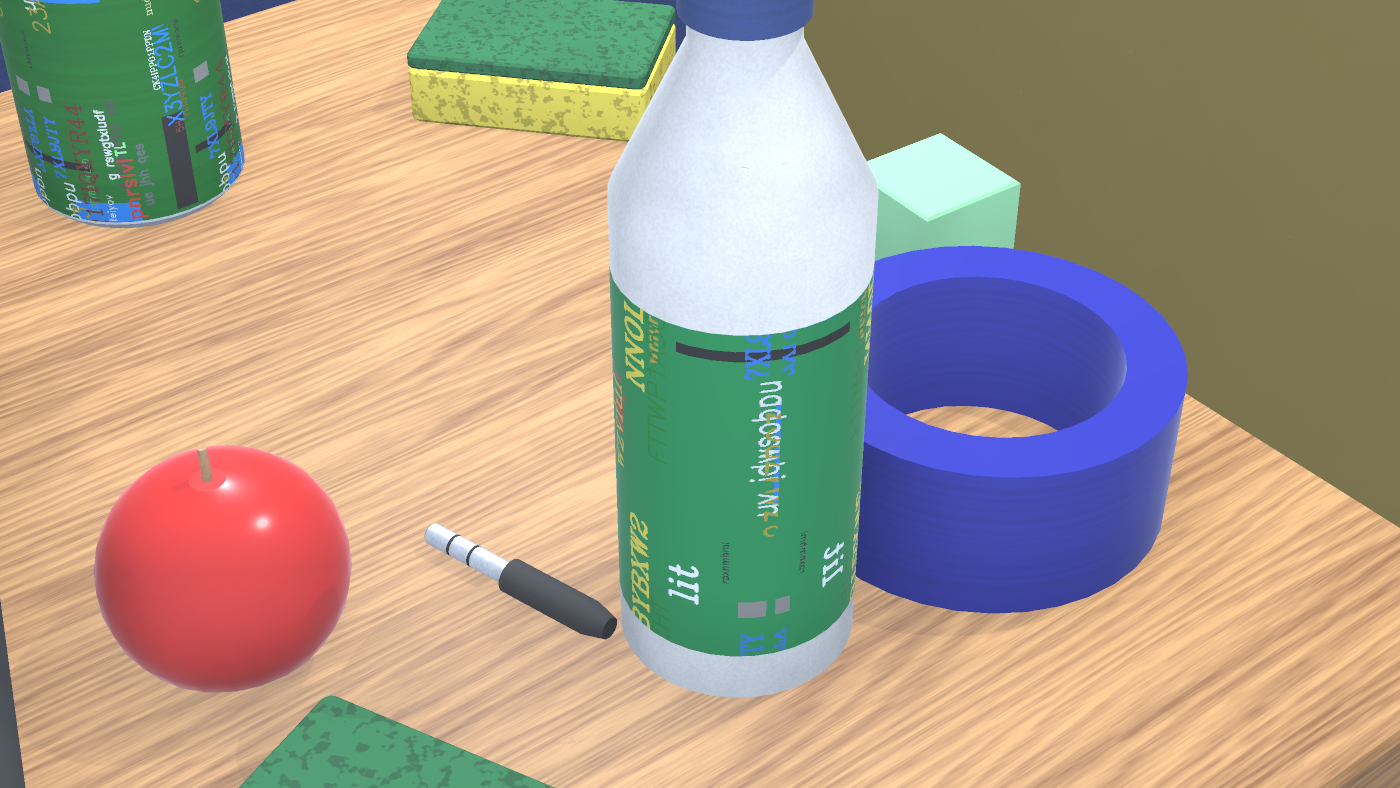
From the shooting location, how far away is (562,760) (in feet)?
1.682

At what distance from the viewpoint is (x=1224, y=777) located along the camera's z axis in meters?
0.508

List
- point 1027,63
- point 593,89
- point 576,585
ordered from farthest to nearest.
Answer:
point 1027,63
point 593,89
point 576,585

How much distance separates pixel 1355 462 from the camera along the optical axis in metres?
0.854

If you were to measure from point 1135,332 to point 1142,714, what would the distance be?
0.371 feet

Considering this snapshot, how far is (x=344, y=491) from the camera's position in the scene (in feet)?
1.957

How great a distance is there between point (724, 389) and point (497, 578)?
12.0cm

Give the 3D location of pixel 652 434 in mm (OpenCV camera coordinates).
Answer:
(-11, 10, 488)

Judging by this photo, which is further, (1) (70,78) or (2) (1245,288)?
(2) (1245,288)

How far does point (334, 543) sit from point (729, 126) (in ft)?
0.513

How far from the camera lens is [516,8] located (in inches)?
30.69

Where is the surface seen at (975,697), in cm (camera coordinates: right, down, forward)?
(7.2, 7.9, 53.0)

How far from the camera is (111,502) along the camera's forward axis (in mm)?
592

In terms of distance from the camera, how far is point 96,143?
684mm

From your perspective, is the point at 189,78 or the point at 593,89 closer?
the point at 189,78

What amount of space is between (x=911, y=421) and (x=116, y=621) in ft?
0.691

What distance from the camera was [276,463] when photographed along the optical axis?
0.520 metres
